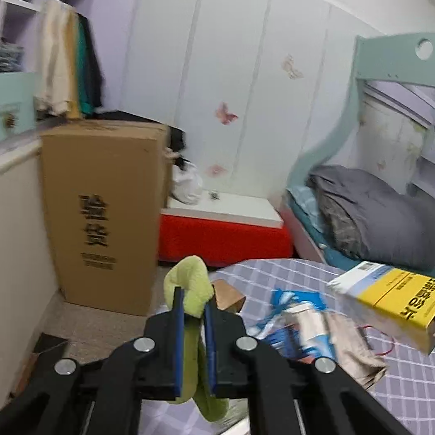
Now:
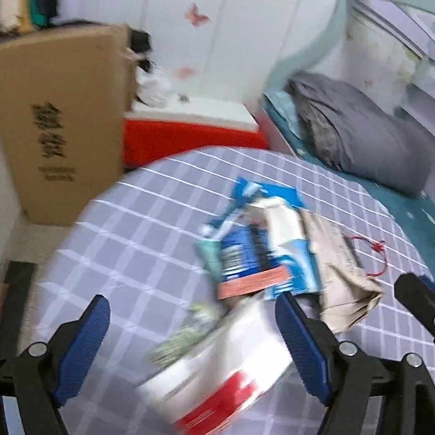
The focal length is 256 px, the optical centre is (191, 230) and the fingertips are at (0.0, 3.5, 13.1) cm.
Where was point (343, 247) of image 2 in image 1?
[356, 336]
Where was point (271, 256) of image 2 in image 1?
[301, 350]
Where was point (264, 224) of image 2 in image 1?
[296, 326]
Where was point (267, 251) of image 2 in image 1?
[299, 346]
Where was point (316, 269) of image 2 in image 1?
[335, 355]
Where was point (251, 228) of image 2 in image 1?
[287, 330]
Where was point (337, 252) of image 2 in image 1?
[351, 341]
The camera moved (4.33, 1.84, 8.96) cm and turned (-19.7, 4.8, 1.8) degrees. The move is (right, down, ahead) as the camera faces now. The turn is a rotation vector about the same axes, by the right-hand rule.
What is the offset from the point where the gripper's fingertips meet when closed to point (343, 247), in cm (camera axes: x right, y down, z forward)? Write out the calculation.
In image 1: (356, 336)
Lens distortion: too large to triangulate
Depth ≈ 26.7 cm
Right of the camera ≈ 18.2 cm
Down from the camera ≈ 2.1 cm
From the fingertips = (right, down, depth) - fingertips = (18.2, 2.1, 26.7) - (0.0, 3.5, 13.1) = (18.2, -1.4, 13.6) cm
Between the fingers? no
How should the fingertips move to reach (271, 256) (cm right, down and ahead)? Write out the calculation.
In image 1: (301, 350)
Lens distortion: too large to triangulate
Depth ≈ 21.9 cm
Right of the camera ≈ 7.1 cm
Down from the camera ≈ 2.4 cm
From the fingertips = (right, down, depth) - fingertips = (7.1, 2.4, 21.9) - (0.0, 3.5, 13.1) = (7.1, -1.1, 8.8) cm
Between the fingers? no
